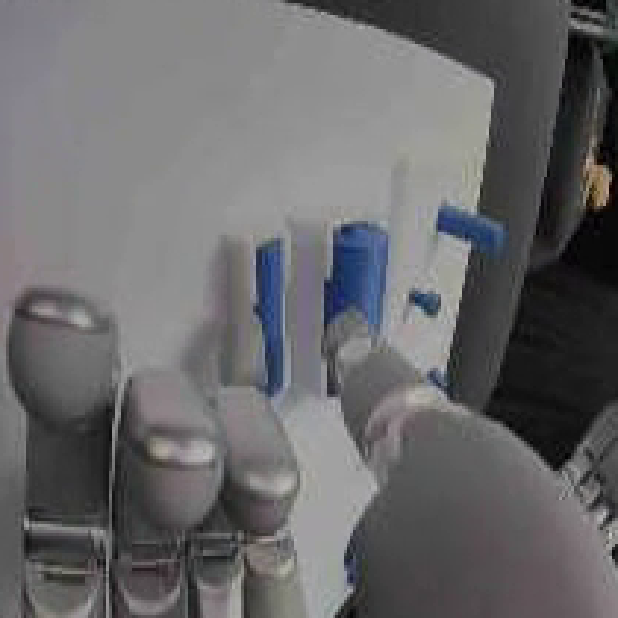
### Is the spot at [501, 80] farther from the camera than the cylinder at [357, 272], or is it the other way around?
The spot at [501, 80]

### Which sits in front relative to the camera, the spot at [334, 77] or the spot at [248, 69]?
The spot at [248, 69]

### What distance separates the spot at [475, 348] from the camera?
Around 50 centimeters

